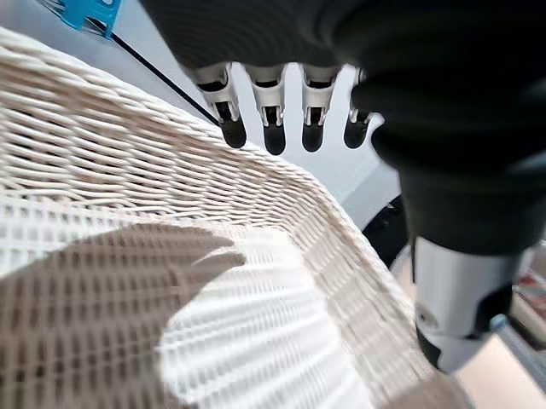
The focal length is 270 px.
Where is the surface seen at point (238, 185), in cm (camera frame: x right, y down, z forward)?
(-3.8, -3.2, 24.8)

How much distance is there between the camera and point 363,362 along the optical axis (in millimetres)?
245

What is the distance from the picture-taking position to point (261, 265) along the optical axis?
0.251 meters

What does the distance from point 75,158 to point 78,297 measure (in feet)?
0.275

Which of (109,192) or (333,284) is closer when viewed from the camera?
(109,192)

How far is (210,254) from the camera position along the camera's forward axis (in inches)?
8.63

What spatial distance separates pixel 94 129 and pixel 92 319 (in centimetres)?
10.9

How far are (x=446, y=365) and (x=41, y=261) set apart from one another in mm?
181

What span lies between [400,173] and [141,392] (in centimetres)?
14.6

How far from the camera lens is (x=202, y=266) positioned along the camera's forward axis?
206mm

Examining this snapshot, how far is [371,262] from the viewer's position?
262 millimetres

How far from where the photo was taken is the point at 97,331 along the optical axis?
0.132 meters

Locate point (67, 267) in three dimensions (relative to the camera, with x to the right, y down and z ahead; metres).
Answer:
(-0.112, 0.026, 0.142)

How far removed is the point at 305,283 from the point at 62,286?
0.201 meters

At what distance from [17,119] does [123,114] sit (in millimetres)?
50

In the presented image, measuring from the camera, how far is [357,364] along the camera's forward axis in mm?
247

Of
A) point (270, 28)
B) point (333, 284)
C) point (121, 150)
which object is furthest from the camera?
point (333, 284)

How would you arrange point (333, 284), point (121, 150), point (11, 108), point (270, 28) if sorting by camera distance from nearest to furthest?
point (270, 28) → point (11, 108) → point (121, 150) → point (333, 284)

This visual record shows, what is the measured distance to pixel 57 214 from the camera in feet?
0.515

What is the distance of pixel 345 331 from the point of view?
0.860ft

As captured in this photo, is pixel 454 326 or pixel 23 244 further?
pixel 23 244

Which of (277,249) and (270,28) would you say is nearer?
(270,28)

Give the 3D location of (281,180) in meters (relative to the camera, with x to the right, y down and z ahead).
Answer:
(0.002, -0.041, 0.276)
